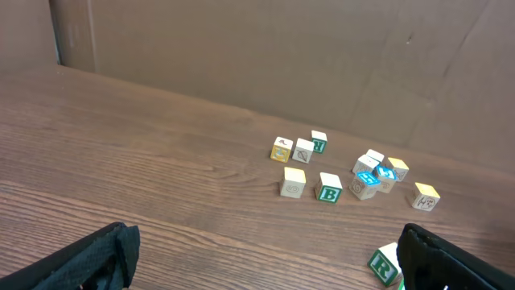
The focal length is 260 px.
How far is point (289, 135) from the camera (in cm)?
56.0
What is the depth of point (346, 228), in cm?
35.4
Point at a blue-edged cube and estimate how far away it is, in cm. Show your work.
Pixel: (364, 186)
Endpoints: (355, 195), (373, 175)
Apparent size = √((373 - 355)² + (195 - 175)²) = 27 px
True size ≈ 4.2 cm
Depth = focal length · true size / apparent size = 260 · 4.2 / 27 = 40.4 cm
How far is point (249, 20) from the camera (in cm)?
56.0
